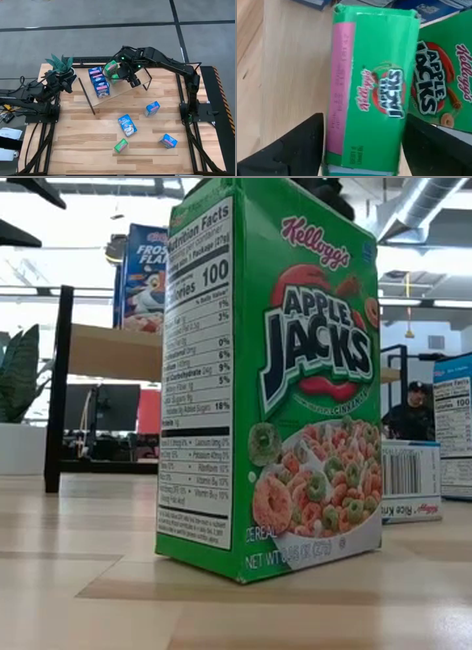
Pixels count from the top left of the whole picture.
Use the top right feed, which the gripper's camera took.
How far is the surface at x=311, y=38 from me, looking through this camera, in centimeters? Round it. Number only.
20
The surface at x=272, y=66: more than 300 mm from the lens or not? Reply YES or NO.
NO
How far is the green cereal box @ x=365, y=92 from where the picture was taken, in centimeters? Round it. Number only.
9
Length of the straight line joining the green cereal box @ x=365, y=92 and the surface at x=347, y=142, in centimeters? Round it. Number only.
2
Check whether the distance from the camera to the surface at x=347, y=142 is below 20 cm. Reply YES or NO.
YES
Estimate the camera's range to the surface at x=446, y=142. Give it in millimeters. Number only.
75
